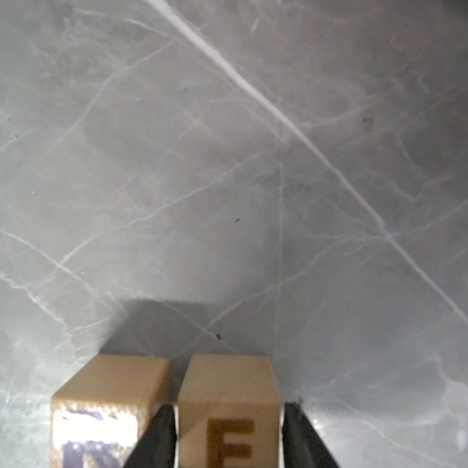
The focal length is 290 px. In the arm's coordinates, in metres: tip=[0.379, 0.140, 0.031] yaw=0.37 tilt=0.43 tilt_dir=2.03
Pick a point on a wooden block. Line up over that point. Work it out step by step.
Wooden block: pixel (228, 398)
Where the gripper would land: (222, 421)
Error right in the picture ≈ 0.002 m
Error up in the picture ≈ 0.012 m
Picture right, in the arm's axes = (cos(yaw), sin(yaw)) = (cos(0.37), sin(0.37)) = (0.932, 0.362)
Picture up, in the arm's axes = (-sin(yaw), cos(yaw)) = (-0.362, 0.932)
Move = error right × picture right + error up × picture up = 0.002 × (0.932, 0.362) + 0.012 × (-0.362, 0.932) = (-0.002, 0.012) m
Goal = tip + move = (0.379, 0.140) + (-0.002, 0.012) = (0.377, 0.152) m
Distance to move = √((-0.002)² + 0.012²) = 0.012 m
Lined up to begin with (within 0.02 m)? 0.012 < 0.02, so yes
